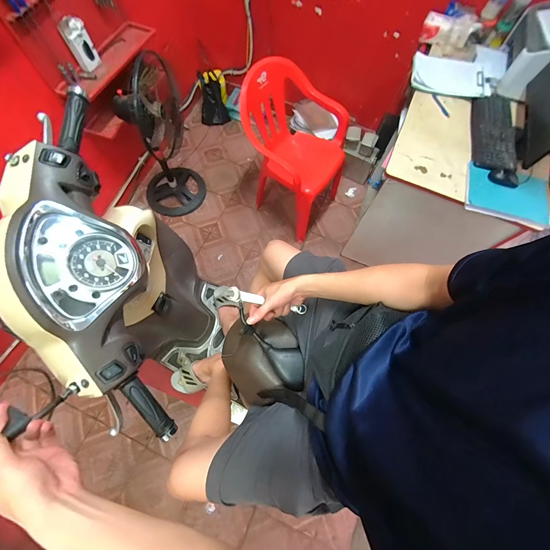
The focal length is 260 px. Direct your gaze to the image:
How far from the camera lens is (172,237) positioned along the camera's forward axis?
2.911 ft

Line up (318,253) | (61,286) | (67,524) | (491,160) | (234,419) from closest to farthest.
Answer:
(67,524)
(61,286)
(491,160)
(234,419)
(318,253)

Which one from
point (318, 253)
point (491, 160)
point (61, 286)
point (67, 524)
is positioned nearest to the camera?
point (67, 524)

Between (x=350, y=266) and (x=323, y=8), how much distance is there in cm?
169.8

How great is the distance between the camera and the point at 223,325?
3.331 feet

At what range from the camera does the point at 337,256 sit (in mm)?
1726

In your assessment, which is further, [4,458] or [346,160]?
[346,160]

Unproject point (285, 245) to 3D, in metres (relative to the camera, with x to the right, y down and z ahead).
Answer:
(0.030, -0.086, 0.764)

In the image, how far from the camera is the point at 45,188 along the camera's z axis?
1.371ft

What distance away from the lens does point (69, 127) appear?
1.553 feet

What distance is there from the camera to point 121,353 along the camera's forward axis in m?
0.440

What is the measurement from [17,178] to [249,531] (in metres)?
1.477

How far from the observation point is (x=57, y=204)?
1.374 ft

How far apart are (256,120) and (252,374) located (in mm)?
1249

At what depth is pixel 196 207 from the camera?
189.7 cm

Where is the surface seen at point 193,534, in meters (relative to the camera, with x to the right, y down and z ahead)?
(-0.098, 0.311, 0.314)

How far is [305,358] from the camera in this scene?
0.579m

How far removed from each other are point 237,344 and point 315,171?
122.6 centimetres

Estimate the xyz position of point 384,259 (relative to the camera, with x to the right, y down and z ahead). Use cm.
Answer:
(60.7, -8.7, 145.2)

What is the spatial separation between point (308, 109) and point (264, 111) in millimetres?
586

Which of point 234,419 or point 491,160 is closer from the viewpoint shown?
point 491,160

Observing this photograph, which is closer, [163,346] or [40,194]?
[40,194]

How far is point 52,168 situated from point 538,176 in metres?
1.509
